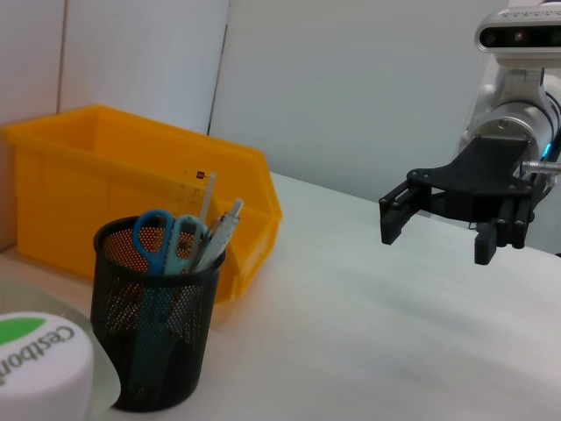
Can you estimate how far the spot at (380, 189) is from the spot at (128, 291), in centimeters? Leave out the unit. 63.8
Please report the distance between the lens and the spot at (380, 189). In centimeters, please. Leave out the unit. 88.9
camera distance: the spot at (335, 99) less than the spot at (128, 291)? Nope
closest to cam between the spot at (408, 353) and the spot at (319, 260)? spot at (408, 353)
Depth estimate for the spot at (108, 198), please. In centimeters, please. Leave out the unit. 43.2
